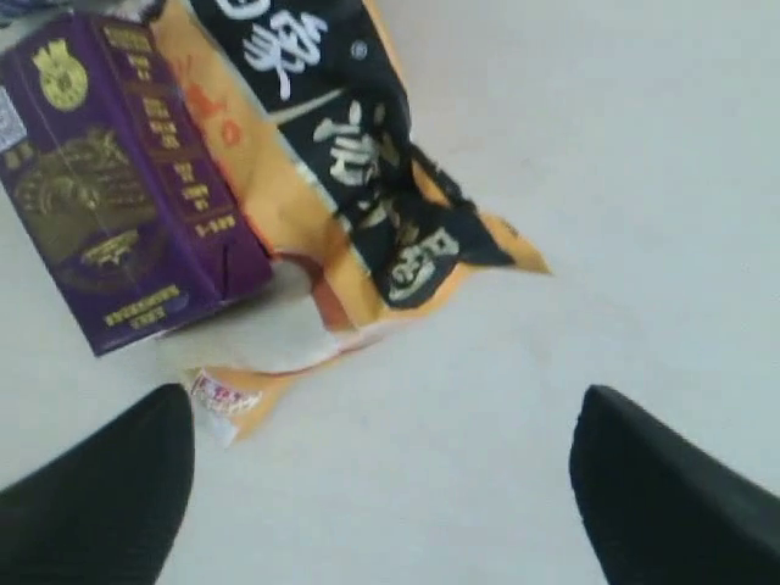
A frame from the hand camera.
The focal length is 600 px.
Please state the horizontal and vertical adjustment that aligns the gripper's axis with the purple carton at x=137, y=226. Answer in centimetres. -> 6.8 to the left; 2.4 up
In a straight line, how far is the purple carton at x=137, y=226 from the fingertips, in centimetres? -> 9.3
